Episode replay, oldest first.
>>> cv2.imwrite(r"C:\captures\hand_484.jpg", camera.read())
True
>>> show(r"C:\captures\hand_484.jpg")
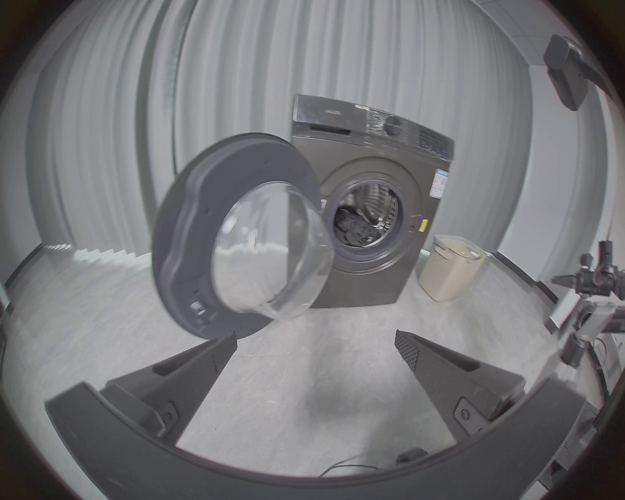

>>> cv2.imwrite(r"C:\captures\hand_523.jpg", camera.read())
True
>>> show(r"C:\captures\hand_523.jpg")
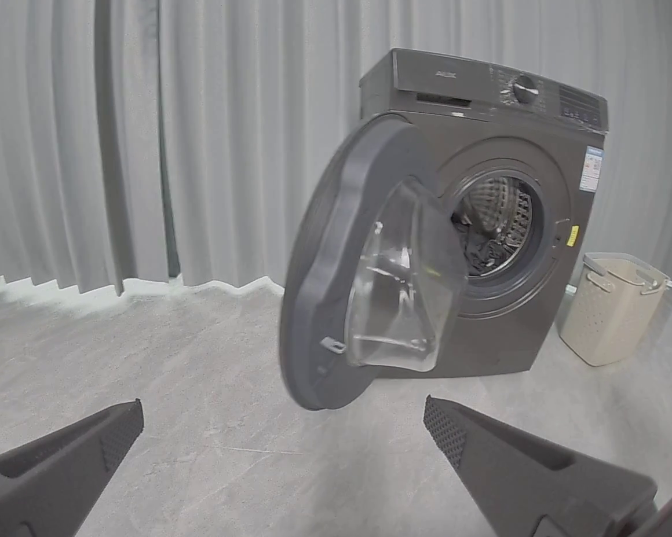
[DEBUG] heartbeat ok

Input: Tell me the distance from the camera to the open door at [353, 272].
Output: about 31.8 centimeters
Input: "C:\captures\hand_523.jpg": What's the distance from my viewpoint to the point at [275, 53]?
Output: about 89.2 centimeters
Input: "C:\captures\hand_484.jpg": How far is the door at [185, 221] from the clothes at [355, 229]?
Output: about 64.9 centimeters
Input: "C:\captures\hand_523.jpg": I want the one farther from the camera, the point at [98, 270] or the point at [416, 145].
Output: the point at [98, 270]
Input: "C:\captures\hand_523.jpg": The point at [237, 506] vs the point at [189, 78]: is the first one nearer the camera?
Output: yes
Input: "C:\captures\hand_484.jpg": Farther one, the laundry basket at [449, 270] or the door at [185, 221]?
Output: the laundry basket
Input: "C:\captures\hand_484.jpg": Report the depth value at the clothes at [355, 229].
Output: about 72.4 centimeters
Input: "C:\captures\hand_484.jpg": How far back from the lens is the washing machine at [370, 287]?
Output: about 75.4 centimeters
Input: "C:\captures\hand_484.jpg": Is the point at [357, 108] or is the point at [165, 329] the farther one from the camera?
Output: the point at [165, 329]
